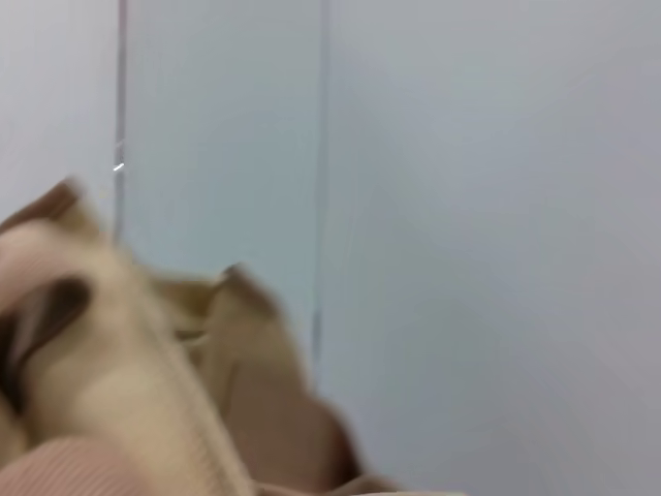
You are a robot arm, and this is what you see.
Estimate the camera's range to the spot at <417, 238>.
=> roughly 56.5 centimeters
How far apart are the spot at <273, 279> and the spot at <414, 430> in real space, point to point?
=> roughly 24.7 centimeters
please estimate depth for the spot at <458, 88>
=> roughly 53.1 centimeters
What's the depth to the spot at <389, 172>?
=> roughly 58.7 centimeters
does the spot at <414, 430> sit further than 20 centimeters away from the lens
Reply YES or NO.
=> YES
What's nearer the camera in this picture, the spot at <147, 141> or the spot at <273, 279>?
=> the spot at <273, 279>
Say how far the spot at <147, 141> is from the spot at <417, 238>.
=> roughly 48.6 centimeters
